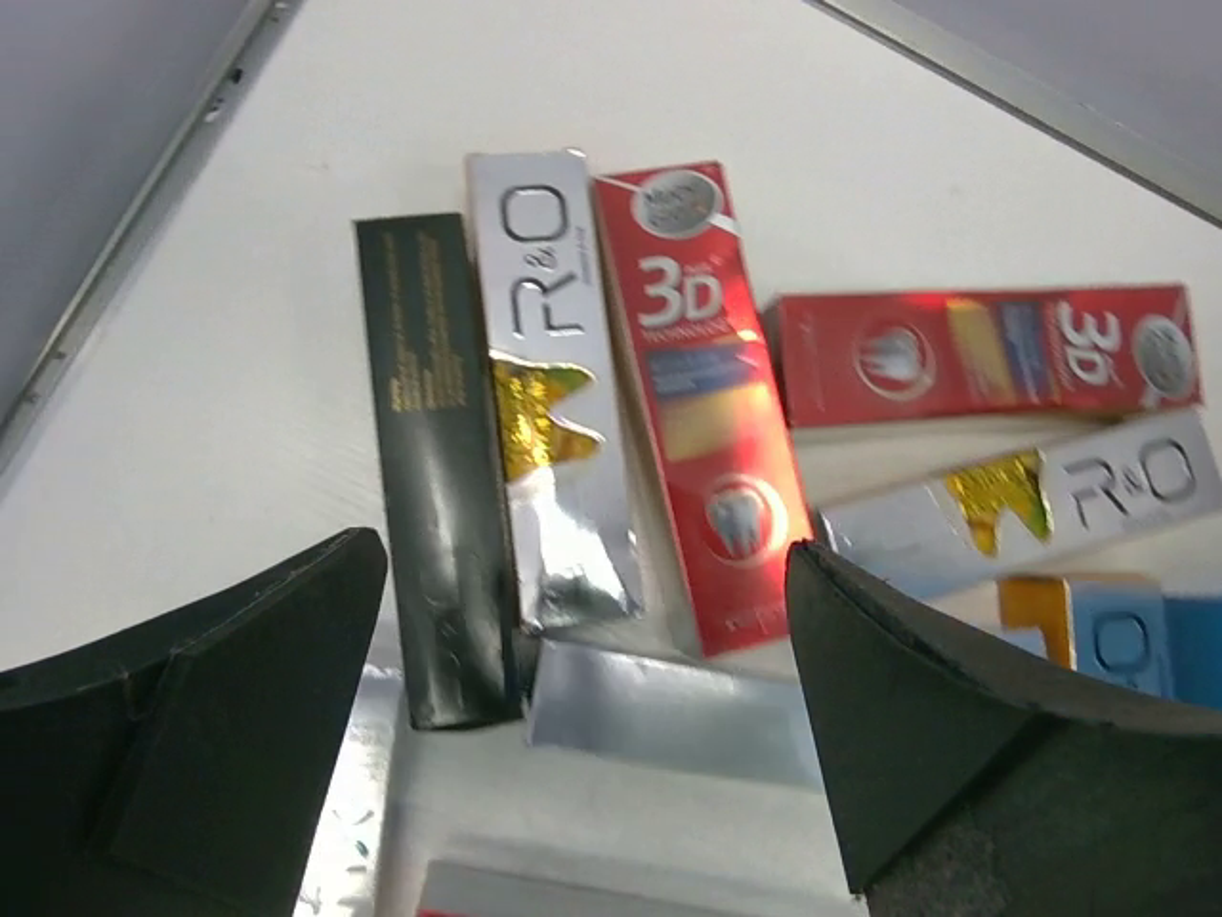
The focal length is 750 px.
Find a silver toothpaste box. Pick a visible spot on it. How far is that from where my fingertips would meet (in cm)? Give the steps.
Where the fingertips would meet: at (581, 553), depth ≈ 14.9 cm
Silver toothpaste box: at (531, 218), depth ≈ 29.3 cm
Forward = object depth - fingertip depth = 29.3 - 14.9 = 14.4 cm
Right of the fingertips ≈ -2.4 cm
Down from the fingertips ≈ -11.4 cm
Straight-line distance = √(forward² + right² + down²) = √(14.4² + (-2.4)² + (-11.4)²) = 18.5 cm
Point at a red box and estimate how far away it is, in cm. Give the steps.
Location: (684, 316)
Opposite edges: (650, 171), (765, 639)
Apparent span = √((765 - 650)² + (639 - 171)²) = 482 px
Physical span ≈ 19.0 cm
Depth = focal length × physical span / apparent span = 750 × 19.0 / 482 = 29.6 cm
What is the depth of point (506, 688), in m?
0.257
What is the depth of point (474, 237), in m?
0.293
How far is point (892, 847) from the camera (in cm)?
9.5
